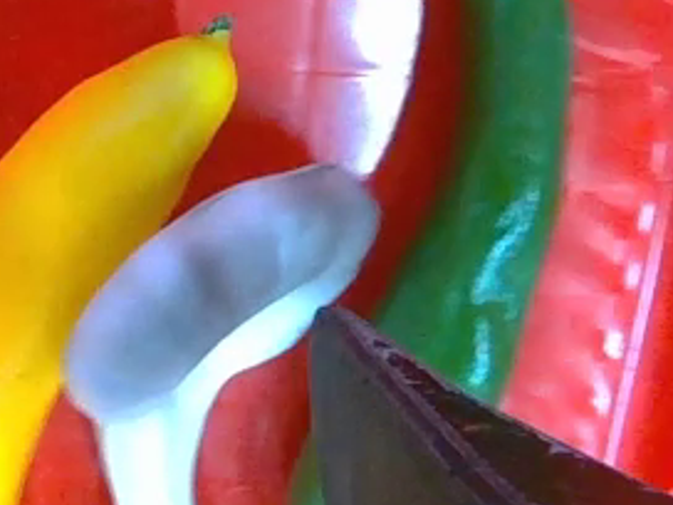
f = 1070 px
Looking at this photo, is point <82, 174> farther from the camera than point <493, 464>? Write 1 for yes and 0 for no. 1
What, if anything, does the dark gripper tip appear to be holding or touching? The gripper tip appears to be touching the edge of the mushroom, without clearly gripping it.
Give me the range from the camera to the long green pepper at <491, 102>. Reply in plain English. It's about 19.5 centimeters away.
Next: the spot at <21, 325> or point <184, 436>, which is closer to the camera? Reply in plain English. The spot at <21, 325> is closer to the camera.
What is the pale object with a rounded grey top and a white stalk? It appears to be a mushroom, either real or a toy.
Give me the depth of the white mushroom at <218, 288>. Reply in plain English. It's about 16.3 centimeters away.
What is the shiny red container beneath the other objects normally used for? Holding or carrying items
